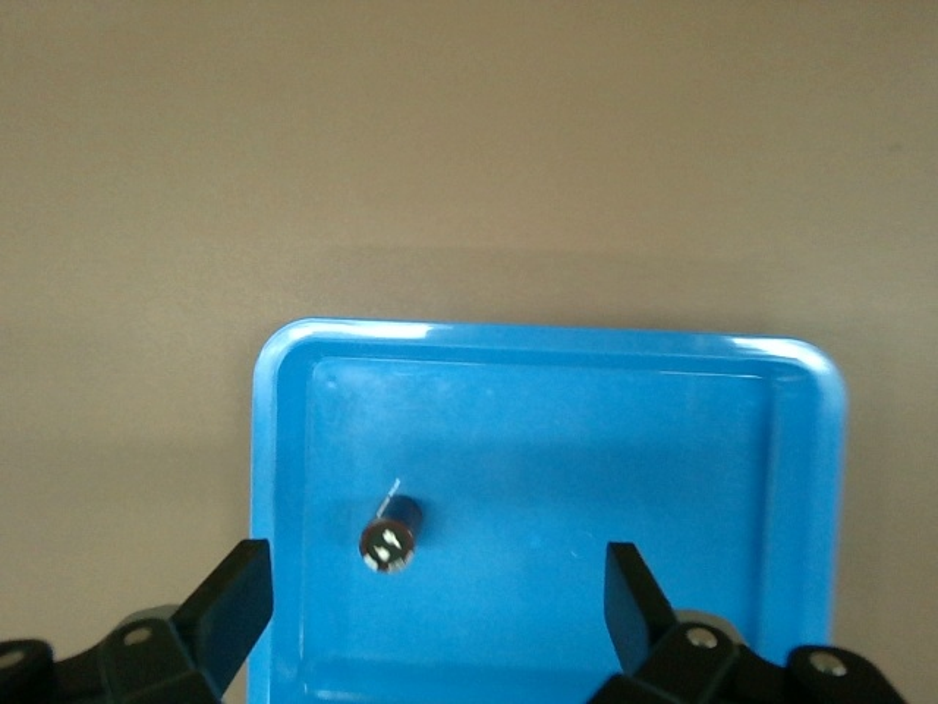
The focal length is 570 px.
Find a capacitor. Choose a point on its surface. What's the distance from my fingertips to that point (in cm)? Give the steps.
Where the fingertips would meet: at (438, 573), depth ~ 16.4 cm
Capacitor: at (389, 539), depth ~ 30.5 cm
Ahead = object depth - fingertip depth = 30.5 - 16.4 = 14.1 cm
Right of the fingertips ~ -3.5 cm
Down from the fingertips ~ 3.5 cm
Distance = sqrt(ahead**2 + right**2 + down**2) = sqrt(14.1**2 + (-3.5)**2 + 3.5**2) = 14.9 cm
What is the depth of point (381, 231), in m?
0.347
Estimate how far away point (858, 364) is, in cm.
34.4
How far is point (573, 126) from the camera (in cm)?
34.3
